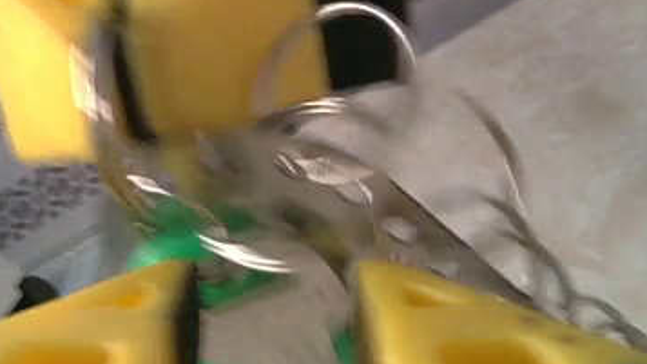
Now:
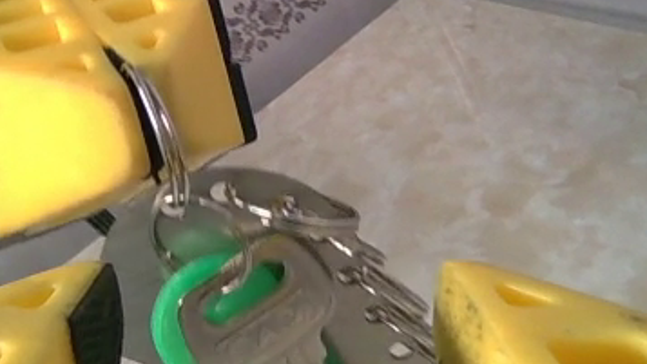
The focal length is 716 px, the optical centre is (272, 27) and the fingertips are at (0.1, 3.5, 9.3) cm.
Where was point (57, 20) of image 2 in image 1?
out of view
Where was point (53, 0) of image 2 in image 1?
out of view
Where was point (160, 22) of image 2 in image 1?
out of view
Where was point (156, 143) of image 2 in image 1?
[137, 110]
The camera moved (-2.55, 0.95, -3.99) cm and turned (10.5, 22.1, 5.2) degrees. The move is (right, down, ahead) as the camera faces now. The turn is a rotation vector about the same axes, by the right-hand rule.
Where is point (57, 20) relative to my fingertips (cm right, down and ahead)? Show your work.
Match in image 1: out of view, so can't triangulate
Depth by eye: about 13.1 cm
Right of the camera = (x - centre x) * depth / focal length = (57 - 272) * 13.1 / 716 = -3.9 cm
Down from the camera = (y - centre y) * depth / focal length = (20 - 27) * 13.1 / 716 = -0.1 cm
From the fingertips = (right, down, depth) - fingertips = (-3.9, -0.1, 13.1) - (0.1, 3.5, 9.3) = (-4.0, -3.6, 3.8) cm
Between the fingers? no
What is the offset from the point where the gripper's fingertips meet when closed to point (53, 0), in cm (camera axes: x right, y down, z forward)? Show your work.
Match in image 1: out of view, so can't triangulate
Depth by eye: about 13.8 cm
Right of the camera = (x - centre x) * depth / focal length = (53 - 272) * 13.8 / 716 = -4.2 cm
Down from the camera = (y - centre y) * depth / focal length = (0 - 27) * 13.8 / 716 = -0.5 cm
From the fingertips = (right, down, depth) - fingertips = (-4.2, -0.5, 13.8) - (0.1, 3.5, 9.3) = (-4.3, -4.0, 4.5) cm
Between the fingers? no
